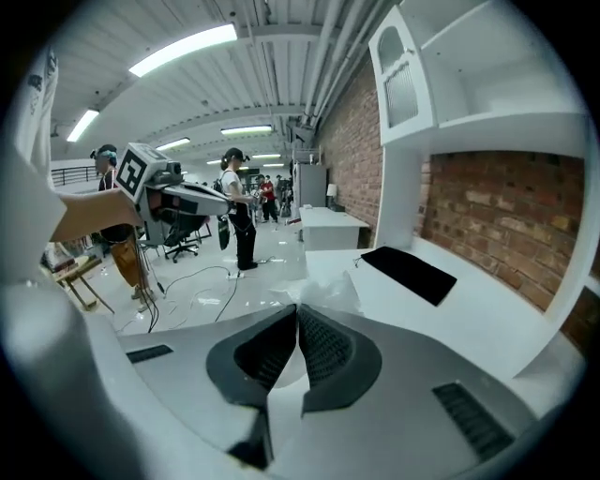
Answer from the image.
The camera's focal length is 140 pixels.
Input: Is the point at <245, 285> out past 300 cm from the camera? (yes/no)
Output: no
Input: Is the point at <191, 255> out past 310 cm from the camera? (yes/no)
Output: no
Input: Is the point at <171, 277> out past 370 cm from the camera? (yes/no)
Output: no
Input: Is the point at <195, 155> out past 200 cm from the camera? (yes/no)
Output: yes
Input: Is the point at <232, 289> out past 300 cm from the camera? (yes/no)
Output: no
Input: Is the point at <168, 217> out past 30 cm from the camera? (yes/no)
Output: no
